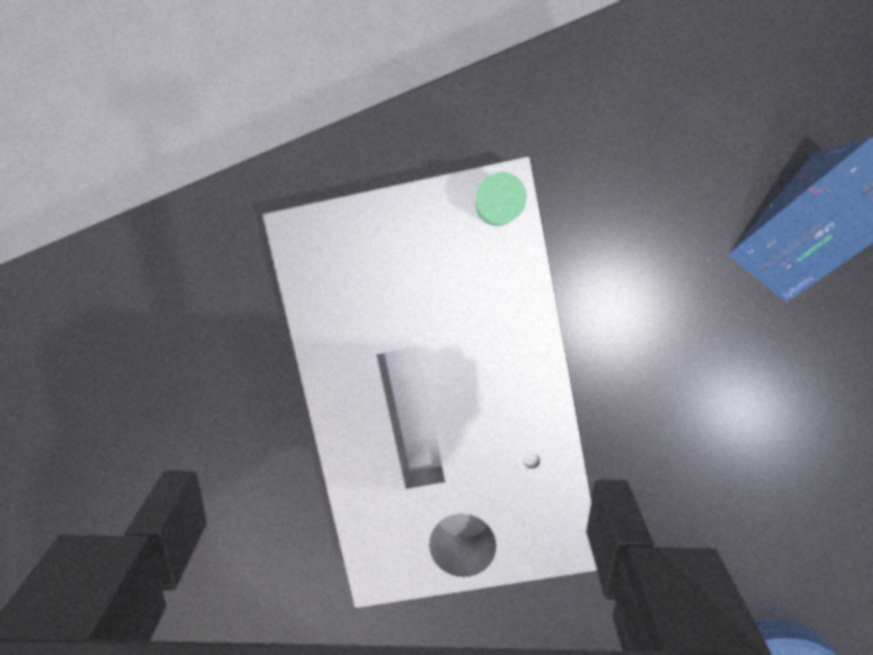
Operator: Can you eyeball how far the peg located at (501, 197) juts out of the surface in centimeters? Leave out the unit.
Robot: 4
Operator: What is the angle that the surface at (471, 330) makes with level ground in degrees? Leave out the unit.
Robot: 0
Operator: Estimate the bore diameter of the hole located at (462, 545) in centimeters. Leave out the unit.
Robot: 4
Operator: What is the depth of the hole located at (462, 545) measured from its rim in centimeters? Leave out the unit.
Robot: 4
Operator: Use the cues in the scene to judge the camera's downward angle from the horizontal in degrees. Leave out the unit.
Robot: 82
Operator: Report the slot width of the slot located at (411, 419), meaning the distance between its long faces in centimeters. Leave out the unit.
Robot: 2
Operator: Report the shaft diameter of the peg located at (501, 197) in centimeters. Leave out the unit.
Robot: 2
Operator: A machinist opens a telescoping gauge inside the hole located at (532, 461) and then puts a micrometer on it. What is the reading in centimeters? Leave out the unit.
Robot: 1
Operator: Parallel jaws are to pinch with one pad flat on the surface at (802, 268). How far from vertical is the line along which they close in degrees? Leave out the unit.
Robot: 34
